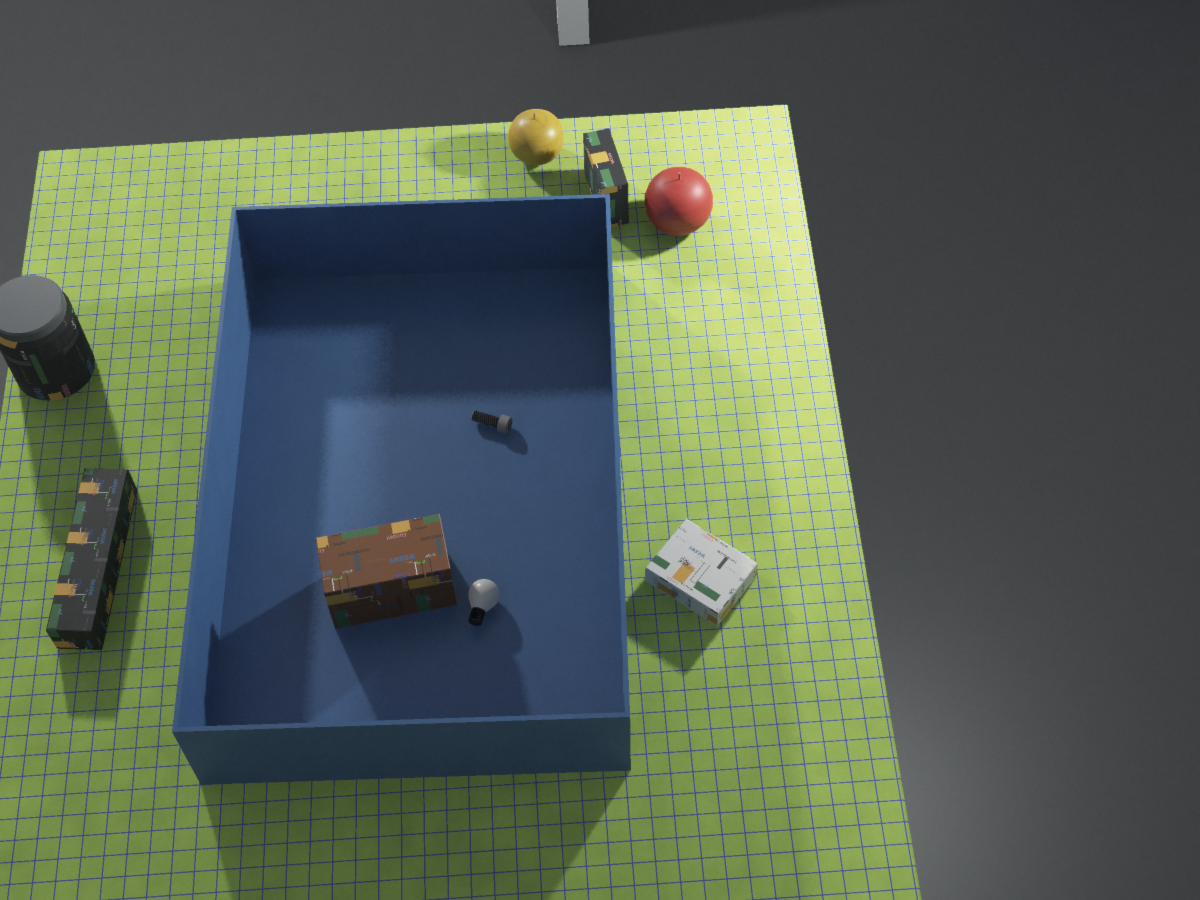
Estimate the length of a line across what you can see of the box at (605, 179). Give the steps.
Real size ≈ 10.8 cm
Edges: (590, 132), (621, 224)
Size in the image = sqrt((621 - 590)^2 + (224 - 132)^2) = 97 px
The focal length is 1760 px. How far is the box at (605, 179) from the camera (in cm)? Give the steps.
Depth = focal length * real size / size in the image = 1760 * 10.8 / 97 = 196.0 cm
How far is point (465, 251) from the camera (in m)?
1.926
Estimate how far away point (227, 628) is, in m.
1.720
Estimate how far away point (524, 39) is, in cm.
344.1
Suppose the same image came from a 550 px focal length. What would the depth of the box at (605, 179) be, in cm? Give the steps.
Depth = focal length * real size / size in the image = 550 * 10.8 / 97 = 61.2 cm
